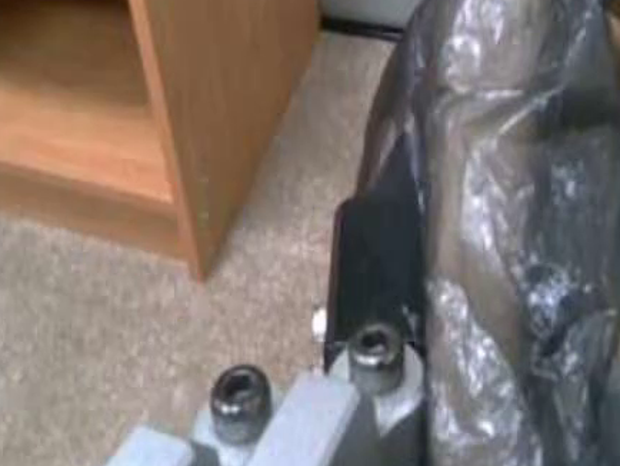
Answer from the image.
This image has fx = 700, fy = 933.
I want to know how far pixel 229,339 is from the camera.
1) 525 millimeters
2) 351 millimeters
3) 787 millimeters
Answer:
1) 525 millimeters
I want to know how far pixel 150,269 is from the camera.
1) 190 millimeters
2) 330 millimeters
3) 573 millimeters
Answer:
3) 573 millimeters
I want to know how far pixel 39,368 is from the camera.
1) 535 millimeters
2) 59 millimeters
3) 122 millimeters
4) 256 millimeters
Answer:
1) 535 millimeters
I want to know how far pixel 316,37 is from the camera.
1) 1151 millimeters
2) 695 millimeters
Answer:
2) 695 millimeters
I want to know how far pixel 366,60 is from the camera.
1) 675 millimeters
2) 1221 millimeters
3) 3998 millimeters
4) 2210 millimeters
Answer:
1) 675 millimeters
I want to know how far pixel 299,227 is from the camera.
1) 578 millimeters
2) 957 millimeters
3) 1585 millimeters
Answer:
1) 578 millimeters
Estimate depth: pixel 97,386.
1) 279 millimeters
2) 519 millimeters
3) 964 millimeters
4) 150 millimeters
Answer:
2) 519 millimeters
